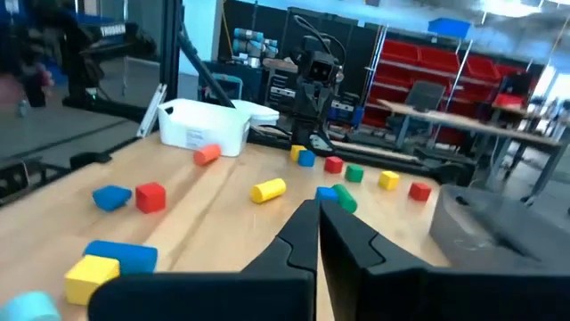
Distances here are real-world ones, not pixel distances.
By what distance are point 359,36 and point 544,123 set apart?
8.393 feet

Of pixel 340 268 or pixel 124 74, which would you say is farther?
pixel 124 74

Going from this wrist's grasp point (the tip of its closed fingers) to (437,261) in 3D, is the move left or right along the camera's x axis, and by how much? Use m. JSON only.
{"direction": "right", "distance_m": 0.210}

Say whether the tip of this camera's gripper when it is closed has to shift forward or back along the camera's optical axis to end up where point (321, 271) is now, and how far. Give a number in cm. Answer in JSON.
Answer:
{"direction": "forward", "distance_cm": 23.6}

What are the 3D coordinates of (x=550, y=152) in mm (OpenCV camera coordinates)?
(2901, -104, 3123)

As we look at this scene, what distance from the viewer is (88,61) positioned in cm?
72.5

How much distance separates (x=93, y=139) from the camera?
262.9cm

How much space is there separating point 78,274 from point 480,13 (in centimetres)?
502.5

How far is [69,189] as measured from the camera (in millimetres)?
410

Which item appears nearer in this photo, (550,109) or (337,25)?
(550,109)

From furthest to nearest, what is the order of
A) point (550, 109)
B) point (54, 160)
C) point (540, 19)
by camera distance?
point (540, 19) → point (550, 109) → point (54, 160)

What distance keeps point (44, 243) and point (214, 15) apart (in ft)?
14.181

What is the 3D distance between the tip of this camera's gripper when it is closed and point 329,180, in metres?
0.525

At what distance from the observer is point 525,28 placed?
12.469 feet

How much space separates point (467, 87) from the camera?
417.1cm

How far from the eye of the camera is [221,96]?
0.729 m

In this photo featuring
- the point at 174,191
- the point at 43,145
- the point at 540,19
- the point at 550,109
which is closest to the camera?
the point at 174,191

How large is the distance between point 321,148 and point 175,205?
1.458 feet

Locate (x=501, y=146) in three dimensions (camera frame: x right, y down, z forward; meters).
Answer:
(2.632, -0.192, 3.478)

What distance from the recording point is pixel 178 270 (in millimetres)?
311

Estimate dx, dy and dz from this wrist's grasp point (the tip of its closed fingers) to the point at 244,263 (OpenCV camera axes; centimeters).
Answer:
(-6.0, 10.1, 23.1)

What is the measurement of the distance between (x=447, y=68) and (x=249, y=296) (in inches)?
191.92

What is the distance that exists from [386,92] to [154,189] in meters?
4.447

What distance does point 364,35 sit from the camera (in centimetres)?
416.8

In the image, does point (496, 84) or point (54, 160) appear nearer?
point (54, 160)

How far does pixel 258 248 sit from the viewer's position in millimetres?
371

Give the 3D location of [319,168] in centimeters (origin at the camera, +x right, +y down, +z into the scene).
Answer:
(7.9, 1.3, 68.9)
